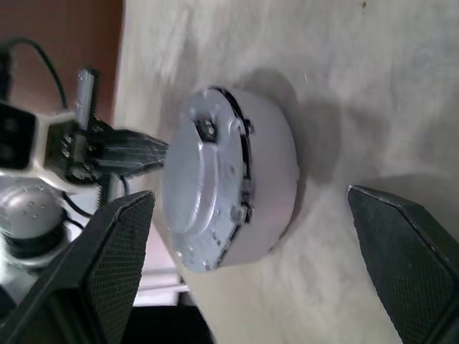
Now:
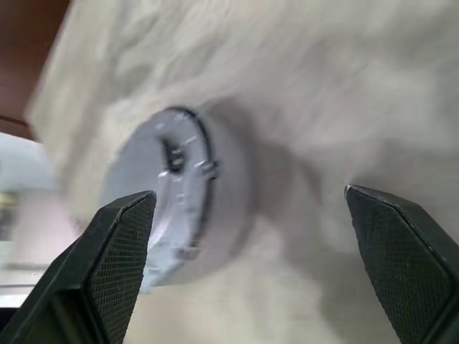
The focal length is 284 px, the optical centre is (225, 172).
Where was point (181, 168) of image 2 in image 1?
[216, 138]
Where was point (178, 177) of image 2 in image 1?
[214, 147]
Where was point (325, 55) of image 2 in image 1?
out of view
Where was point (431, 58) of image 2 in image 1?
out of view
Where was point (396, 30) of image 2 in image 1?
out of view
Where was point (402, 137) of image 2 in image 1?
out of view
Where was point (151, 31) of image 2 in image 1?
[182, 22]
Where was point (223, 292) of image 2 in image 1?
[291, 258]
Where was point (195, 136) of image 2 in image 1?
[223, 102]
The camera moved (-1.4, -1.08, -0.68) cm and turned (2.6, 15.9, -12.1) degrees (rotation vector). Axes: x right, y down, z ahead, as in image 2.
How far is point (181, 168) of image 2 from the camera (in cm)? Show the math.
In image 1: (216, 138)
Lens distortion: small
With the camera's turn undone = (216, 138) rotated by (-2.6, -15.9, 12.1) degrees = (142, 140)
Parallax in x = 142 - 181 = -39 px
Pixels from centre = 142 - 225 = -83 px
Depth = (focal length * move right - pixels from centre * move ahead) / parallax = (284 * (-1.4) - (-83) * (-0.68)) / (-39) = (-397.6 - 56.44) / (-39) = -454.04 / (-39) = 11.6 cm
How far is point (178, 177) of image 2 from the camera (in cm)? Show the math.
In image 1: (214, 147)
Lens distortion: small
With the camera's turn undone = (214, 147) rotated by (-2.6, -15.9, 12.1) degrees = (137, 149)
Parallax in x = 137 - 178 = -41 px
Pixels from centre = 137 - 225 = -88 px
Depth = (focal length * move right - pixels from centre * move ahead) / parallax = (284 * (-1.4) - (-88) * (-0.68)) / (-41) = (-397.6 - 59.84) / (-41) = -457.44 / (-41) = 11.2 cm
